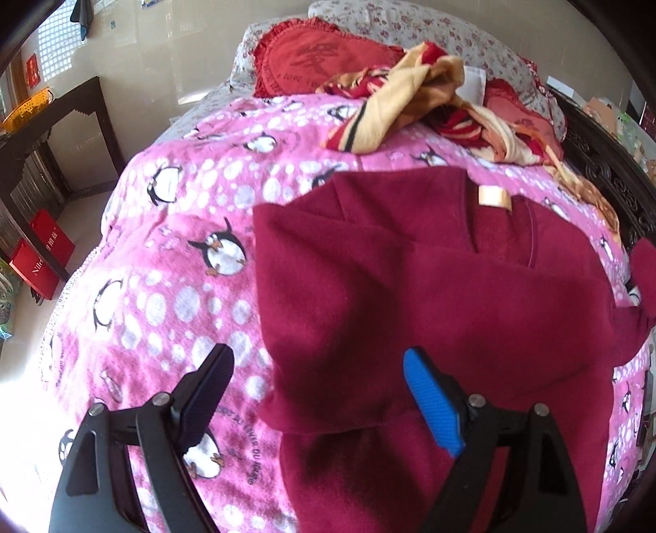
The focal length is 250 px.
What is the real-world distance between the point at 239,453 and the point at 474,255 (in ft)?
0.741

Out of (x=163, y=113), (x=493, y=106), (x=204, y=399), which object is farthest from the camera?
(x=163, y=113)

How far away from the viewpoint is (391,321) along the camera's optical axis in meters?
0.153

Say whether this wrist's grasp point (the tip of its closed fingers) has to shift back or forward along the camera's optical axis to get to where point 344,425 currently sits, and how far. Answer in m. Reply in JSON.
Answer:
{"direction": "back", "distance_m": 0.019}

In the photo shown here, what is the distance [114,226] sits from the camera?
22.8cm

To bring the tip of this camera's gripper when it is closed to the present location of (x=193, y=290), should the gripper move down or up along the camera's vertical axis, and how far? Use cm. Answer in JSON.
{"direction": "up", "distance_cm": 2.8}

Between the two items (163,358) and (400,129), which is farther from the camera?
(400,129)

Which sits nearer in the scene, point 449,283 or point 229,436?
point 229,436

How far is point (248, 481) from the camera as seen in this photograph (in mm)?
111

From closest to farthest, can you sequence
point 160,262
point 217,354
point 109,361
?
point 217,354, point 109,361, point 160,262

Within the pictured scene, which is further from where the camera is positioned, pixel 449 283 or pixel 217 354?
pixel 449 283

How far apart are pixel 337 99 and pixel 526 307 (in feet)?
1.111

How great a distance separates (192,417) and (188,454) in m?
0.087

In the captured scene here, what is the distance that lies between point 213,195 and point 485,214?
24.8 centimetres

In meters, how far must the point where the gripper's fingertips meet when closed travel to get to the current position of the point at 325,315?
0.018

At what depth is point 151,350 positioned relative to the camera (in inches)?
5.43

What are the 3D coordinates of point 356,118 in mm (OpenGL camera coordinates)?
(41, 169, -221)

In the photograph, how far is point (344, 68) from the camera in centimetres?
45.3

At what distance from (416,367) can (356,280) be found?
2.80 inches

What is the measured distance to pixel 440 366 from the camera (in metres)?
0.142

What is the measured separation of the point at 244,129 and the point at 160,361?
312mm

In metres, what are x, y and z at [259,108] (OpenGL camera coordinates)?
(-0.123, 0.367, -0.434)

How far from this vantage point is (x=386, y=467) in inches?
4.42

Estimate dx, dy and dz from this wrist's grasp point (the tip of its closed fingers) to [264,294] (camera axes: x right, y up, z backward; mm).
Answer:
(-32, 26, -21)

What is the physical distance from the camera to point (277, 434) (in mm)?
131

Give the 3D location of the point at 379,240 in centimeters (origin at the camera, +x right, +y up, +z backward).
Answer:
(4.4, 2.8, -17.3)

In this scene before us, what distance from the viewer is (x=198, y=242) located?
0.183 meters
